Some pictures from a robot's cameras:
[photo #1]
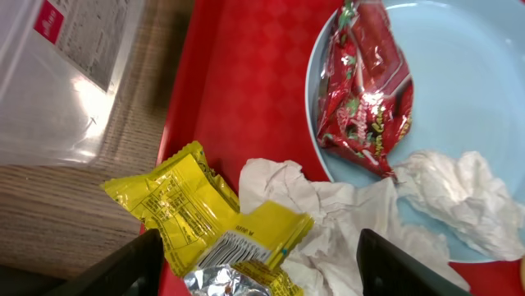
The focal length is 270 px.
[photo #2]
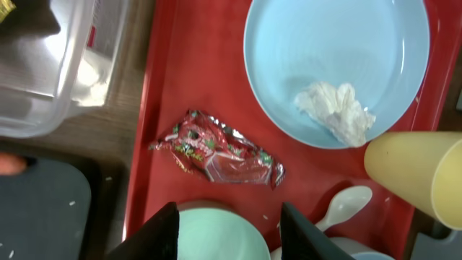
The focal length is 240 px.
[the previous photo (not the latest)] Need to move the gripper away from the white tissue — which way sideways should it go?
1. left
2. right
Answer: 1
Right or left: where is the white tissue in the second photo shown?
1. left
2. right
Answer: 2
